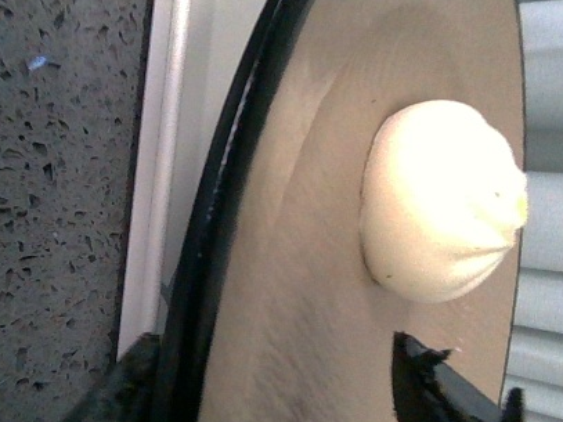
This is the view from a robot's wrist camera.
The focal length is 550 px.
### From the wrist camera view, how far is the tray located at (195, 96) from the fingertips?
5.7 centimetres

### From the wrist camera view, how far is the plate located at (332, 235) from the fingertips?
4.7 centimetres

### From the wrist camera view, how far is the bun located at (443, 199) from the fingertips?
6.6 centimetres

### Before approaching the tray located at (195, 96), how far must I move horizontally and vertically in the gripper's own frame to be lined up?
left 1.4 centimetres / up 3.4 centimetres

